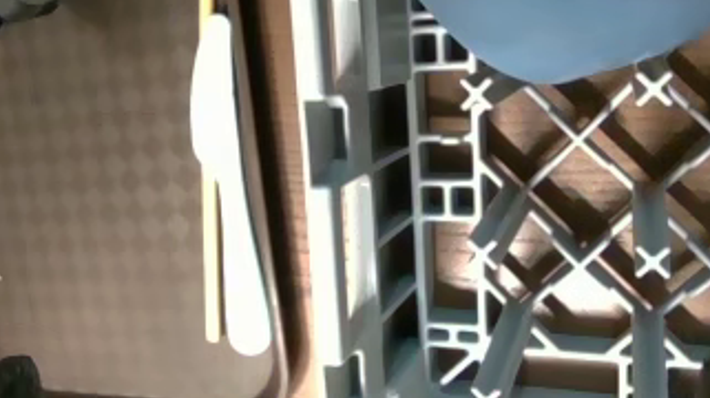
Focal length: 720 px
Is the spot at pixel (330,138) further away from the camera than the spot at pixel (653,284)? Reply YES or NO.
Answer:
NO
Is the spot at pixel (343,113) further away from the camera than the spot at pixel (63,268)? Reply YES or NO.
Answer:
NO
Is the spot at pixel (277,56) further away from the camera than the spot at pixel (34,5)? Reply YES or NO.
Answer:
YES
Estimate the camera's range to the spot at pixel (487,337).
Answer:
12.8 in
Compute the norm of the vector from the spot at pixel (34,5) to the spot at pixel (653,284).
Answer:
10.2 in
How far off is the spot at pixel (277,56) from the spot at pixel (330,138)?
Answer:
4.2 in
